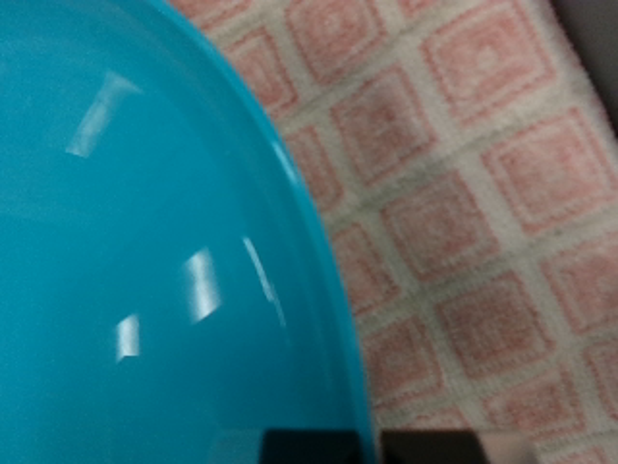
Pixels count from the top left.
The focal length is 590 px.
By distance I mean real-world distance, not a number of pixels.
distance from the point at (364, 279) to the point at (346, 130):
3.1 centimeters.
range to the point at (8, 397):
13.0 centimeters.
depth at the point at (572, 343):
11.4 centimeters.
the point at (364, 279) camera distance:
12.1 centimeters.
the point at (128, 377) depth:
12.5 centimeters.
